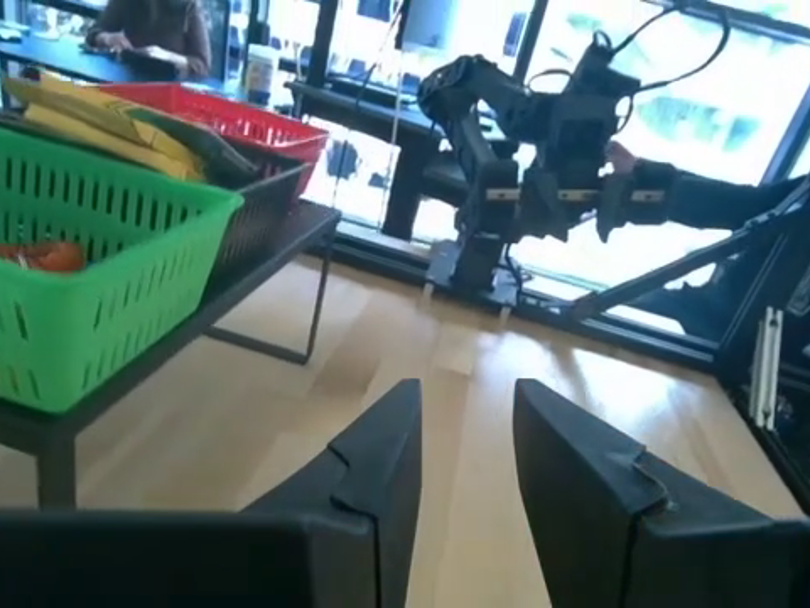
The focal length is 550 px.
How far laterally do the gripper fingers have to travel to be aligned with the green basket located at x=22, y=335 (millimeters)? Maybe 124 millimeters to the left.
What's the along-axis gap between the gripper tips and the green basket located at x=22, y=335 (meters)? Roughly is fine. Something like 0.05 meters.
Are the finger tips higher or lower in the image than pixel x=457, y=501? In the image, the finger tips appear higher than pixel x=457, y=501.
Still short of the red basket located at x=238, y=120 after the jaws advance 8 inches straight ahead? Yes.
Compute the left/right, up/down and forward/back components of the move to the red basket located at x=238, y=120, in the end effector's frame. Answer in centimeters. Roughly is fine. It's 16 centimeters to the left, 5 centimeters up and 38 centimeters forward.
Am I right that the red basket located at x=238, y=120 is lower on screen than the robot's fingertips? No.
